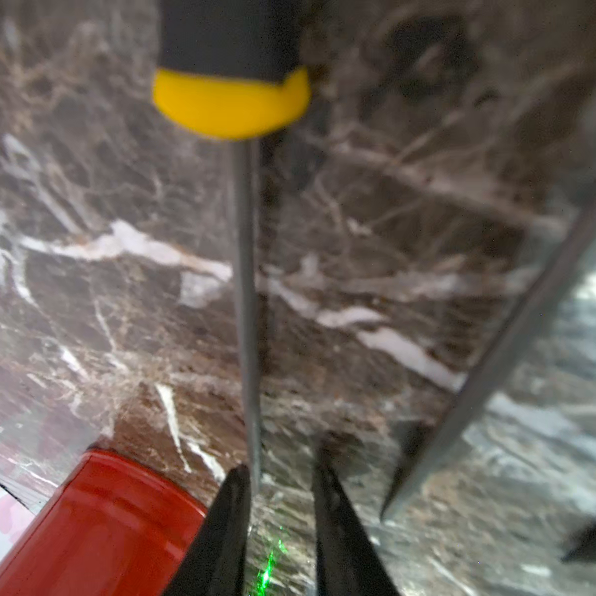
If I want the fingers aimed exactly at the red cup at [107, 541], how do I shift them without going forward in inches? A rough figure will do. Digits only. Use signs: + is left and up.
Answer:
(3, -2)
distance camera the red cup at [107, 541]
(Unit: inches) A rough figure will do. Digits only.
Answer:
5
